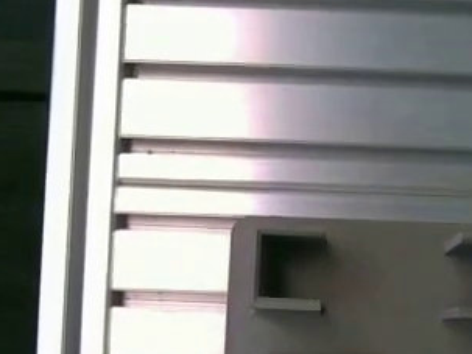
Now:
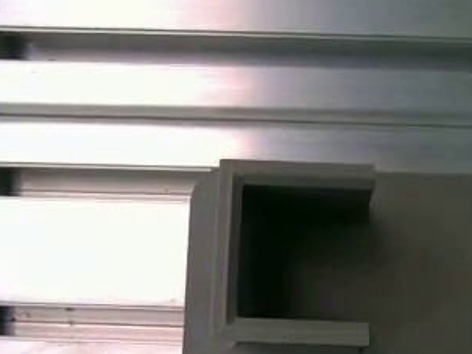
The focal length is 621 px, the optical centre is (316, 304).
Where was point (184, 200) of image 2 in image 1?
[227, 232]
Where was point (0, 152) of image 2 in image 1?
[123, 205]
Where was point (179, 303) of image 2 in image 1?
[224, 290]
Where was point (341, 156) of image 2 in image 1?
[313, 209]
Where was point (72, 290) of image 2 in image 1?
[165, 282]
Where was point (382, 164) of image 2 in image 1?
[335, 214]
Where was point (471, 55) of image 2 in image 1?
[386, 152]
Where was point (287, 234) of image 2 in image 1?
[283, 253]
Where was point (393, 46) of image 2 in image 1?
[342, 147]
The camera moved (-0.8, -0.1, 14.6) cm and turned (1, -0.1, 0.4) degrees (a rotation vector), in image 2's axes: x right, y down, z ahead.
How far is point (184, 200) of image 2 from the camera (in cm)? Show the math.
Match in image 1: (227, 232)
Lens distortion: small
Without the rotation = (227, 232) rotated by (-1, 0.1, -0.4) degrees = (228, 244)
Shift in x = 228 - 184 = 44 px
Pixels from centre = 228 - 316 = -88 px
Depth = (focal length × move right - pixels from centre × move ahead) / shift = (621 × (-0.8) - (-88) × 14.6) / 44 = (-496.8 - (-1284.8)) / 44 = 788 / 44 = 17.9 cm
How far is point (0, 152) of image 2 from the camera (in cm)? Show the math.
Match in image 1: (123, 205)
Lens distortion: small
Without the rotation = (123, 205) rotated by (-1, 0.1, -0.4) degrees = (124, 217)
Shift in x = 124 - 0 = 124 px
Pixels from centre = 124 - 316 = -192 px
Depth = (focal length × move right - pixels from centre × move ahead) / shift = (621 × (-0.8) - (-192) × 14.6) / 124 = (-496.8 - (-2803.2)) / 124 = 2306.4 / 124 = 18.6 cm
